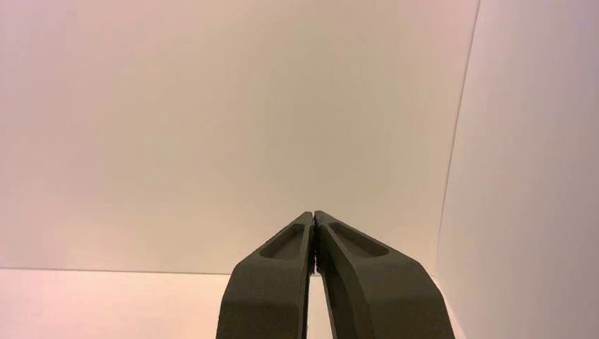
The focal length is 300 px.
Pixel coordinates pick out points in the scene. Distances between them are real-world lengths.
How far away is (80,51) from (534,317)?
0.821m

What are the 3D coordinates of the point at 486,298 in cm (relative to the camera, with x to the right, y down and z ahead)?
(31.5, 21.7, 50.6)

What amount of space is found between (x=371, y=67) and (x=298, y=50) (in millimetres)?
128

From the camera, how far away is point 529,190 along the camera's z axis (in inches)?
16.29

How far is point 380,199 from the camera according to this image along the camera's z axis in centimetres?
58.8

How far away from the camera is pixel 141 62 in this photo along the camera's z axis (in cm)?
51.5

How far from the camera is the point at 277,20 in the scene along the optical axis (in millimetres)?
489

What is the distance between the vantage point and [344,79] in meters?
0.517

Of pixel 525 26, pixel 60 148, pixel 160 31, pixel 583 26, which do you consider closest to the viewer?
pixel 583 26

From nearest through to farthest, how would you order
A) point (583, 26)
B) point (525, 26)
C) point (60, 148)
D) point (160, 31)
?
point (583, 26) → point (525, 26) → point (160, 31) → point (60, 148)

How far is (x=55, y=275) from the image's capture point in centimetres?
67.5

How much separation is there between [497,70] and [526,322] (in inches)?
14.65

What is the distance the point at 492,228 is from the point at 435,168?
5.47 inches

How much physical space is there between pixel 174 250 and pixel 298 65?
1.502 feet

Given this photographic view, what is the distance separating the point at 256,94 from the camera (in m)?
0.525

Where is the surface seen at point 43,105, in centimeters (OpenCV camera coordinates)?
(-47.0, -11.8, 54.7)

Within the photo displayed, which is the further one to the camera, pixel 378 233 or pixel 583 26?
pixel 378 233

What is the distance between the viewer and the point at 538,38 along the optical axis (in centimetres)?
38.9

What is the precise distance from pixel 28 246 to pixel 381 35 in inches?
33.18

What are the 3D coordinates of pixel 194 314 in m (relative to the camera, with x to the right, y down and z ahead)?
(-0.199, 0.275, 0.565)

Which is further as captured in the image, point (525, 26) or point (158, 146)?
point (158, 146)

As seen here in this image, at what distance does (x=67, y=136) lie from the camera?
1.848 ft

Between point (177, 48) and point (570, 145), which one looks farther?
point (177, 48)
